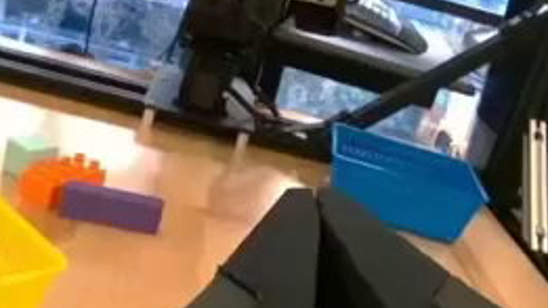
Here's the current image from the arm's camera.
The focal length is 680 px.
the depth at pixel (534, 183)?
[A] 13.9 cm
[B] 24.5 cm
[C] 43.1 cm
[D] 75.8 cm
D
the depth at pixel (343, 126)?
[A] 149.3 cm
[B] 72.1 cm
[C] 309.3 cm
B
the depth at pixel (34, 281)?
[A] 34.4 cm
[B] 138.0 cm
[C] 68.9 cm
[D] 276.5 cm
A
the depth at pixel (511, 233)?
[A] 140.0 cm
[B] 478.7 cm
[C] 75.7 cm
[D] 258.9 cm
C
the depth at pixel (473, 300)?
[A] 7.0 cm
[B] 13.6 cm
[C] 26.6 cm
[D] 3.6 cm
A
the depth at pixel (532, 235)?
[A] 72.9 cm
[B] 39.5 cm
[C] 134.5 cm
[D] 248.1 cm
A
